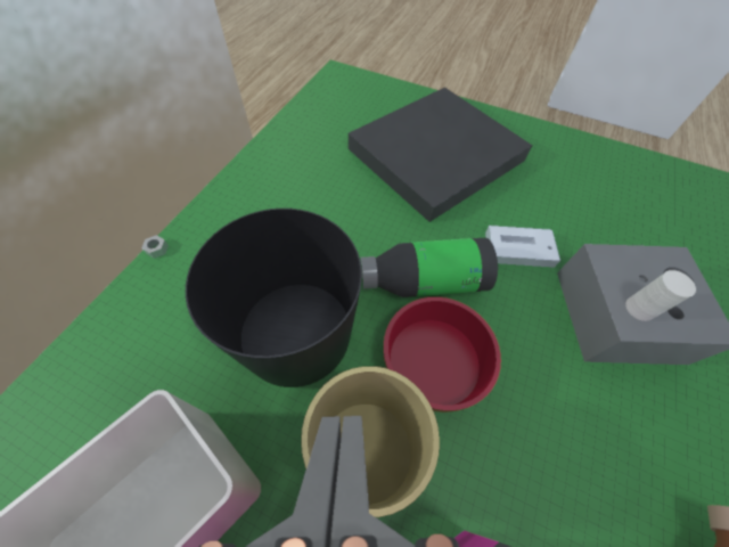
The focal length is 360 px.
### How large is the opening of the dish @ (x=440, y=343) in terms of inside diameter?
9 centimetres

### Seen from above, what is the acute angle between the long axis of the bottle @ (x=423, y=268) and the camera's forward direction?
82 deg

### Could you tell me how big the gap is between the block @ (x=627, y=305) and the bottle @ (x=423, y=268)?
8 centimetres

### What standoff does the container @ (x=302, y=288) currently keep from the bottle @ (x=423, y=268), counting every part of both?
2 centimetres

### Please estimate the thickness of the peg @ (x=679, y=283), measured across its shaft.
2 centimetres

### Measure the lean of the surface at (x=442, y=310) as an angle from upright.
8 deg

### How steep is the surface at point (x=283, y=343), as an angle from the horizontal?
0 deg

